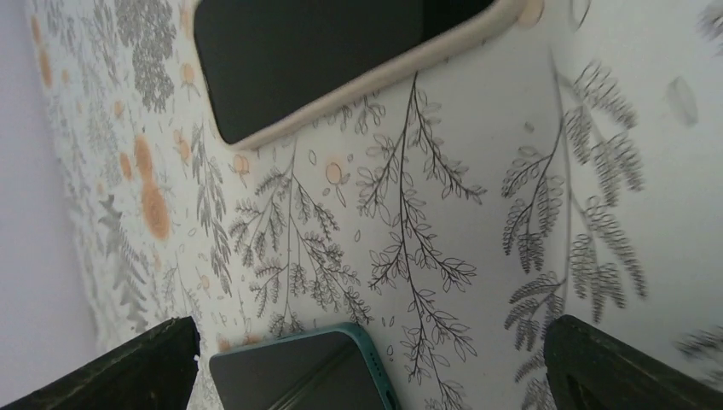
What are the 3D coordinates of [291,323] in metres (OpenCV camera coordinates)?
(-0.038, 0.063, 0.196)

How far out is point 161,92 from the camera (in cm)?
23.9

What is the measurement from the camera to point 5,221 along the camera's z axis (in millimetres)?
416

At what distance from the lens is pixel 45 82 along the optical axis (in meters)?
0.404

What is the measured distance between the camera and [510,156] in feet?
0.359

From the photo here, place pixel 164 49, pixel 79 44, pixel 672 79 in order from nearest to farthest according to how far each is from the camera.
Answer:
pixel 672 79 → pixel 164 49 → pixel 79 44

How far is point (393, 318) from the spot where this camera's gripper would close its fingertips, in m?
0.057

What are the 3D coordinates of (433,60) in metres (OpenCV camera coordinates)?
(0.022, -0.045, 0.115)

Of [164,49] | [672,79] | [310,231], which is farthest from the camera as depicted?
[164,49]

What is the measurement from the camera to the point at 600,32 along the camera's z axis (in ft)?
0.296

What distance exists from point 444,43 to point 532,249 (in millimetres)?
66

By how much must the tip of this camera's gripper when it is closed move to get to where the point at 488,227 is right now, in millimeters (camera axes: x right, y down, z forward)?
(38, -27, 22)

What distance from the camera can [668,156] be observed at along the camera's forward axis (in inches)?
3.40

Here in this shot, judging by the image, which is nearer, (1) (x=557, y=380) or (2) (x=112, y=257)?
(1) (x=557, y=380)

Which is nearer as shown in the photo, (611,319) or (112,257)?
(611,319)

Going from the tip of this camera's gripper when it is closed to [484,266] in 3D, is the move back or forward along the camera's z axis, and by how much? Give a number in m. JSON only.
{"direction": "forward", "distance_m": 0.026}

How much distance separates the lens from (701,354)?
0.090 meters

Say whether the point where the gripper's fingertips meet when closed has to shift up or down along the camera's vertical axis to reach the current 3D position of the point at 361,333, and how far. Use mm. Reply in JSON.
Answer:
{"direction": "down", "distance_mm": 21}

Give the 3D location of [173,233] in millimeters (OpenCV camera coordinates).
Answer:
(-138, 21, 267)

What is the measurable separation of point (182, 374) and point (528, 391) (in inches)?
4.11

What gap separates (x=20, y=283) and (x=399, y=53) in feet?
1.776

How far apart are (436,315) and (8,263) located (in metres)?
0.521

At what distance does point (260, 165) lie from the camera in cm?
18.6

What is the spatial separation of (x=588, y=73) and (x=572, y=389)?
0.076 meters

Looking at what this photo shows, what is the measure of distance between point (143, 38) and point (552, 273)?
27.2cm

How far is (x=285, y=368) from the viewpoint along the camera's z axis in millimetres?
192

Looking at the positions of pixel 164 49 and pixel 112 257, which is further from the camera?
pixel 112 257
